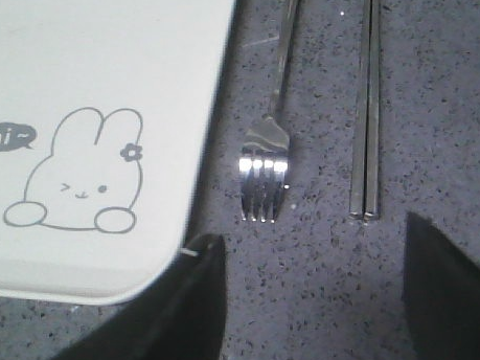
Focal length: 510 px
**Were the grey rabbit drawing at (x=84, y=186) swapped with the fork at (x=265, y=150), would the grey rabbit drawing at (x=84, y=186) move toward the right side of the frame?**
Yes.

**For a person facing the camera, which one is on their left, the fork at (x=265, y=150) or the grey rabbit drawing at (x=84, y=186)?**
The fork.

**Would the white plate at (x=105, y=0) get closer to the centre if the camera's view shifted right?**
No.

